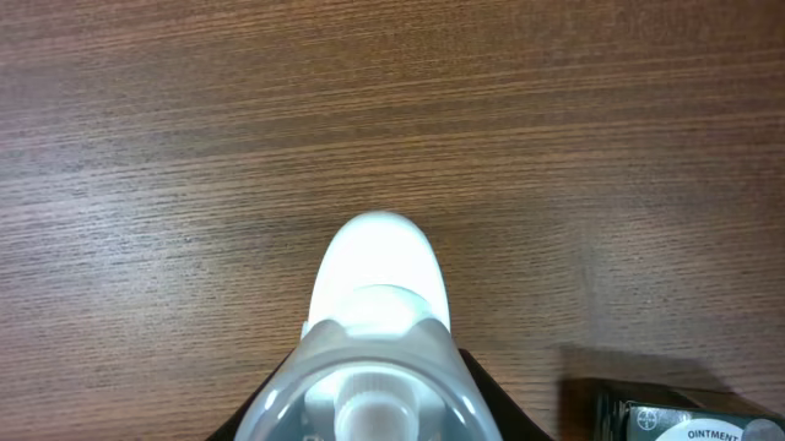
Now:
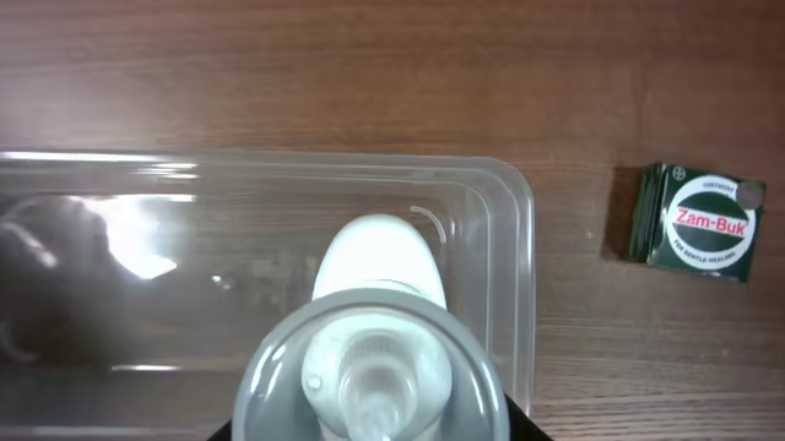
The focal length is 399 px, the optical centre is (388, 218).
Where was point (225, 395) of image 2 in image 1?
out of view
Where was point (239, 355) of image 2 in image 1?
out of view
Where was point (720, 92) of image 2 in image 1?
[705, 253]
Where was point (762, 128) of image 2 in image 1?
[773, 301]
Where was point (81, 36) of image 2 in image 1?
out of view
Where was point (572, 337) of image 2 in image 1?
out of view
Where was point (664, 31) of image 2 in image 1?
[613, 172]
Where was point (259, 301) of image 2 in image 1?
out of view
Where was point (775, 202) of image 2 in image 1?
out of view
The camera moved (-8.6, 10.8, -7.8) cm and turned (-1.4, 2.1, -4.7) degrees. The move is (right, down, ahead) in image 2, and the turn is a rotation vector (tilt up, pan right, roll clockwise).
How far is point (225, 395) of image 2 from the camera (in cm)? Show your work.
Same point in image 1: out of view, so can't triangulate
Depth ≈ 25.2 cm
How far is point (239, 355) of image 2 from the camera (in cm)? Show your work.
Same point in image 1: out of view, so can't triangulate
Depth ≈ 25.2 cm
